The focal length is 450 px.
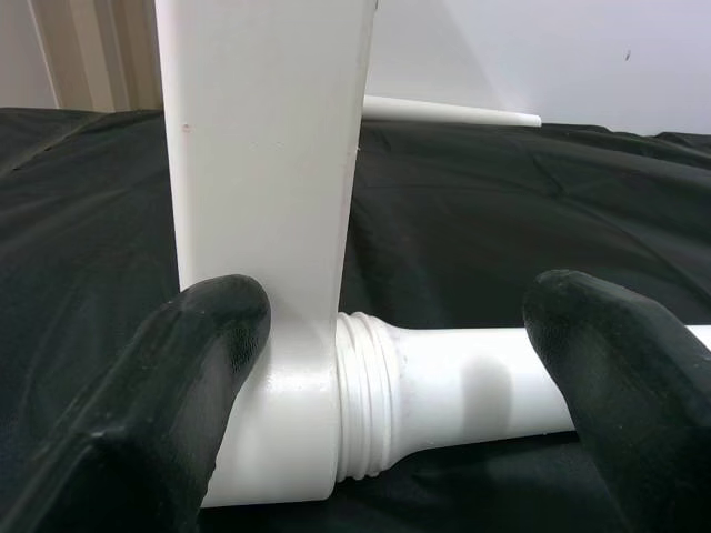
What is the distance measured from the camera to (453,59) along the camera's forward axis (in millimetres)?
611

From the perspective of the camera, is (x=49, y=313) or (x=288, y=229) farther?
(x=49, y=313)

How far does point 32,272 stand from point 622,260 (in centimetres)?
32.2

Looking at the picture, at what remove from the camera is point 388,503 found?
0.390 feet

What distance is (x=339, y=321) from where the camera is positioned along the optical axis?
129 mm

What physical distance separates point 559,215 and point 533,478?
0.24 m

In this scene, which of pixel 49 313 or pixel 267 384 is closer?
pixel 267 384

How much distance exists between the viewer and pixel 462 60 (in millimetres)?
614

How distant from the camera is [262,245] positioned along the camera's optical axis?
0.327 feet

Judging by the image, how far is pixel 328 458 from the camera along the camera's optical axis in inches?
4.26

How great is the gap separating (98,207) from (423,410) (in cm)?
26.9

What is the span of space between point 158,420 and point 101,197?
1.008 ft

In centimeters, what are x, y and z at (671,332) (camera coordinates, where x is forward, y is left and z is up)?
(6.6, -4.7, -0.9)

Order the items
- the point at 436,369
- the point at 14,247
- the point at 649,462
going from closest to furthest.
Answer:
1. the point at 649,462
2. the point at 436,369
3. the point at 14,247

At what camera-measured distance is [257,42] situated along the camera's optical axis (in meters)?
0.08

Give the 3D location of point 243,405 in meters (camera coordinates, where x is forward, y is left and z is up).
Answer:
(0.108, 0.027, -0.033)

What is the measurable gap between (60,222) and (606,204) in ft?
1.28

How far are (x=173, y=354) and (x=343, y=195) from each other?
0.05 metres

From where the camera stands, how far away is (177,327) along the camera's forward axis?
0.225 feet

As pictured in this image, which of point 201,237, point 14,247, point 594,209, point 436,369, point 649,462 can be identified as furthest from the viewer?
point 594,209

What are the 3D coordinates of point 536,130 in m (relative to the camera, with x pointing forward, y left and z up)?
(0.613, -0.246, 0.189)

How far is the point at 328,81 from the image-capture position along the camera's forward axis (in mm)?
87

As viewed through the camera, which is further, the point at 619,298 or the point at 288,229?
the point at 288,229
